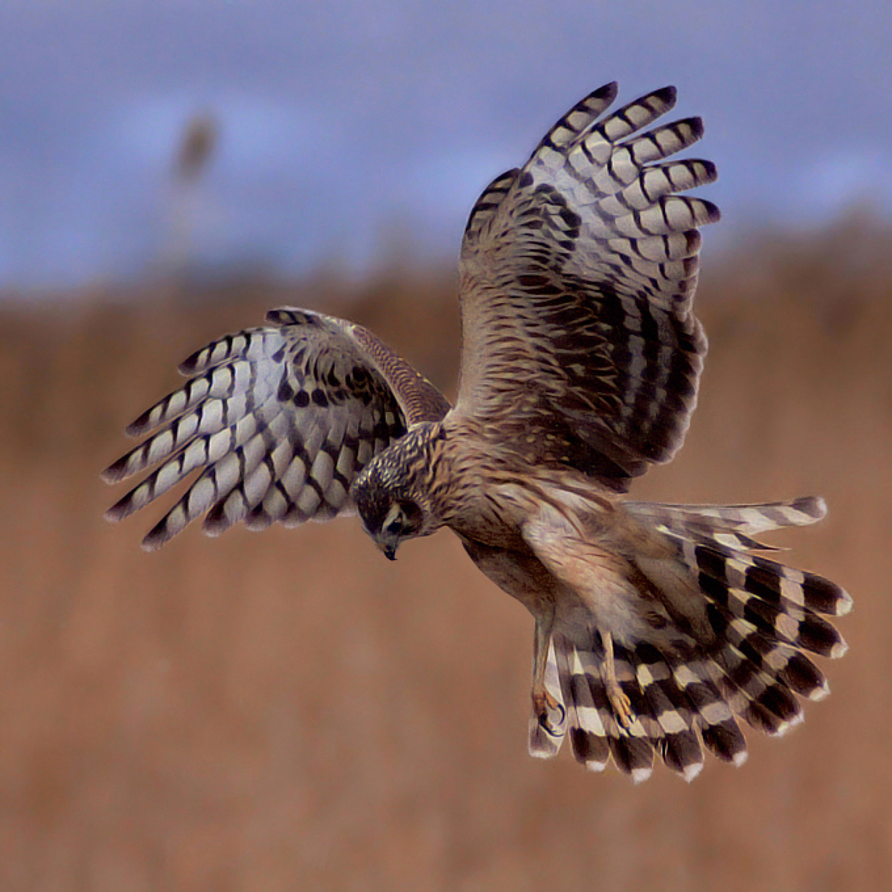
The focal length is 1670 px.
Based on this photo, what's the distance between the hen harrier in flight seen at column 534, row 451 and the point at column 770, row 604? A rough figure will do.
0.2 meters.
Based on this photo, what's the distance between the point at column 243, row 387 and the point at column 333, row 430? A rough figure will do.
0.1 meters.
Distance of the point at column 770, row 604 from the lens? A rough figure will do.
1.3 meters.
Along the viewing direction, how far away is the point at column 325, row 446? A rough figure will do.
1.5 meters.
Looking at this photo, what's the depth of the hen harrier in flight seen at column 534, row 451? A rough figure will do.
1.3 meters.
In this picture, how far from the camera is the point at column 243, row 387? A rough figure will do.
1.5 meters.
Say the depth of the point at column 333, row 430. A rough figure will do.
1.5 meters.
